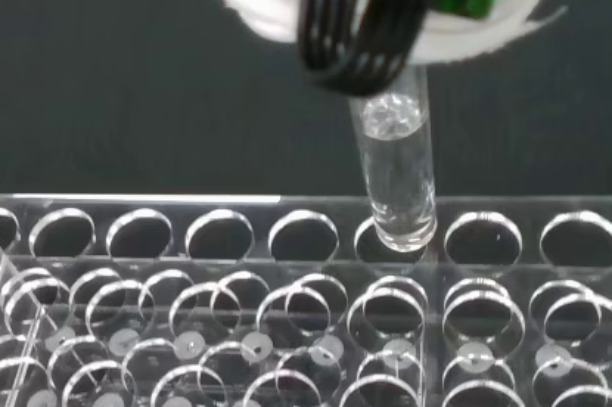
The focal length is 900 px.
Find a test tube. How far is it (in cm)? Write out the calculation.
Position in the image: (391, 121)
Opposite edges: (361, 162), (430, 157)
Apparent span = √((430 − 361)² + (162 − 157)²) = 69 px
Actual span ≈ 1.6 cm
Distance = focal length × actual span ÷ apparent span = 900 × 1.6 ÷ 69 = 20.9 cm
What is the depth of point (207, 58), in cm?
39.9
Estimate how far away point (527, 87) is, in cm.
36.0
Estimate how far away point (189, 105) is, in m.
0.384
